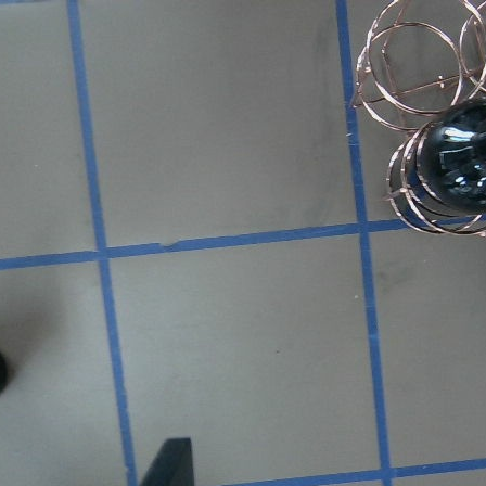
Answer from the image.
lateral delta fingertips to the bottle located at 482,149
8.7 cm to the right
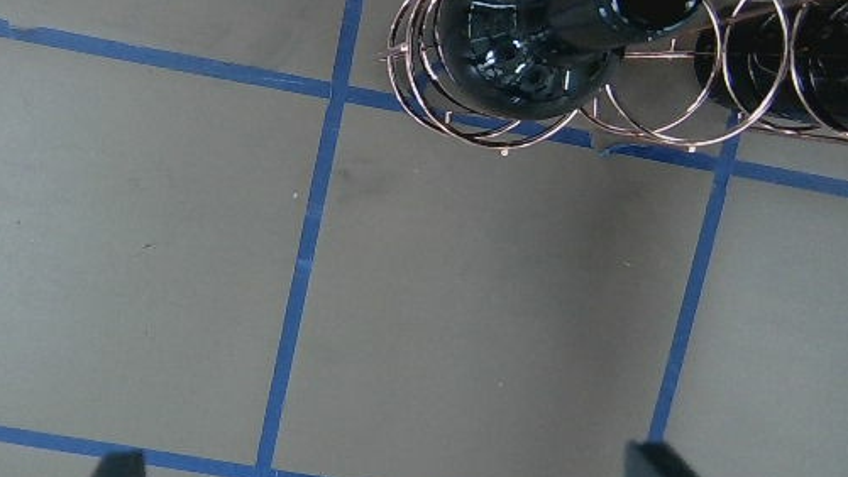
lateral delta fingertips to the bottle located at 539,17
6.0 cm to the right
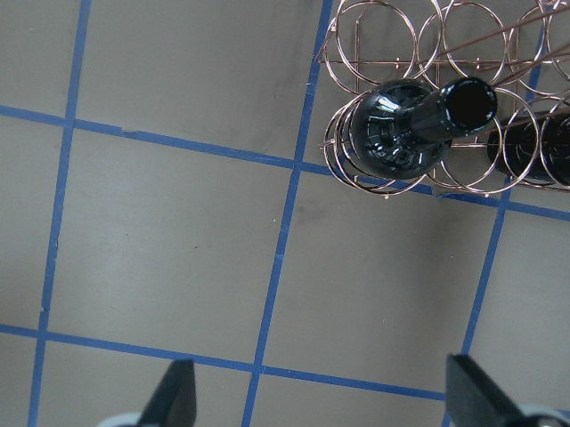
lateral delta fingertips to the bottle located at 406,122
6.2 cm to the right
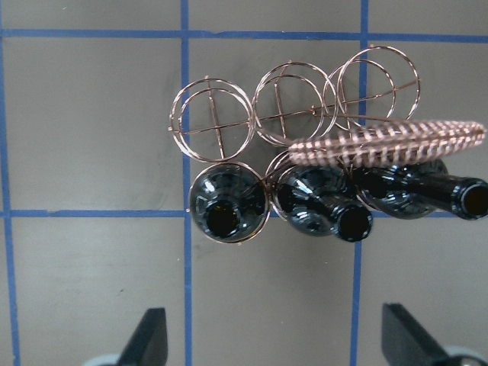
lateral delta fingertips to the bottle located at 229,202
2.2 cm to the left
